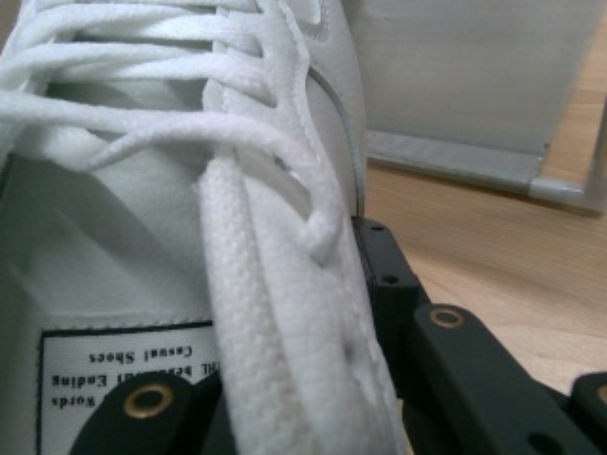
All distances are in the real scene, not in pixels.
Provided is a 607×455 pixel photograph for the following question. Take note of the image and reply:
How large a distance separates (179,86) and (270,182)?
1.42 inches

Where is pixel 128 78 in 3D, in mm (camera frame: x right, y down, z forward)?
(-39, -33, 91)

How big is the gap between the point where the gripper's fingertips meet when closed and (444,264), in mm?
128

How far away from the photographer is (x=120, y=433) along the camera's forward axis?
2.15 inches

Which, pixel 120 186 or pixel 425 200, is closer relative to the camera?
pixel 120 186

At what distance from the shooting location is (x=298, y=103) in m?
0.089

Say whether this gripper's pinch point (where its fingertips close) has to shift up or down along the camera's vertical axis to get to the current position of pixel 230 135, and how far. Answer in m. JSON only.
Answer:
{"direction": "up", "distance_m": 0.025}

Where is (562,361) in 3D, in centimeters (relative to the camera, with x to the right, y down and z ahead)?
(11.2, 5.8, 17.7)

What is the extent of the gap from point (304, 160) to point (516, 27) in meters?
0.304

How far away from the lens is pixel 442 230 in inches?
9.12

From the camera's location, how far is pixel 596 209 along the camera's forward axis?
206mm

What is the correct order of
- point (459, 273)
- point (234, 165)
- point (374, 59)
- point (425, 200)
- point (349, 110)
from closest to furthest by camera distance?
point (234, 165)
point (349, 110)
point (459, 273)
point (425, 200)
point (374, 59)

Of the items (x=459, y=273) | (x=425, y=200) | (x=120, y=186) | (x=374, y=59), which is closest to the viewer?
(x=120, y=186)

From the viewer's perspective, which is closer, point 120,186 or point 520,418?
point 520,418

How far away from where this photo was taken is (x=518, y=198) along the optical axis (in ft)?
0.744

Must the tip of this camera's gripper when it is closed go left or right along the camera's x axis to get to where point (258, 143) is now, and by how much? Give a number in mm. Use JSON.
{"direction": "left", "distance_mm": 17}

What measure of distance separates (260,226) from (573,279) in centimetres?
18.6

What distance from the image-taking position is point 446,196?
9.58 inches

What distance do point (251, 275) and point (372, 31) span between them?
35.3 centimetres

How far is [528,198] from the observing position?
22.5cm

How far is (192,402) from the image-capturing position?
0.199 ft

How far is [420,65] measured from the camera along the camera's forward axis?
0.314 meters

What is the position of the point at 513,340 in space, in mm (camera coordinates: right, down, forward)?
(97, 52, 189)

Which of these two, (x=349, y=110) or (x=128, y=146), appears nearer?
(x=128, y=146)

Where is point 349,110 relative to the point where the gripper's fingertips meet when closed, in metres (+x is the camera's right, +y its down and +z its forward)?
(0.005, -0.045, 0.016)

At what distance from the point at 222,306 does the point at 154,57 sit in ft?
0.206

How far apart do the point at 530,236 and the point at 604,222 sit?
3.4 cm
